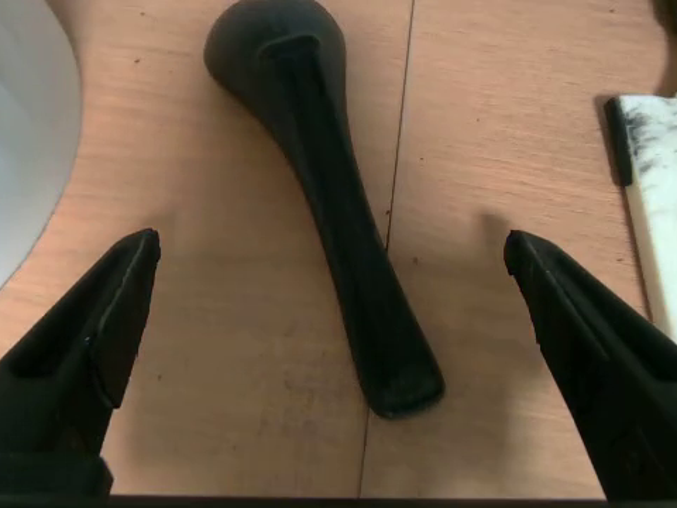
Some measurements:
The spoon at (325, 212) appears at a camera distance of 13.8 cm.
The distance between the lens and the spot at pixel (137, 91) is 15.7 cm.
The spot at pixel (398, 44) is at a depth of 17.1 cm.
